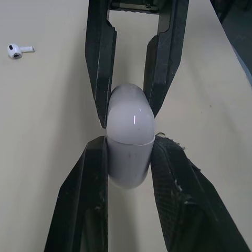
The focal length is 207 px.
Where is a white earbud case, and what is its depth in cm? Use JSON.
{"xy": [129, 126], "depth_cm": 7.7}
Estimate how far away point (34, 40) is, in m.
0.276
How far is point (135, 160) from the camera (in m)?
0.081
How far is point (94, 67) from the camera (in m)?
0.098
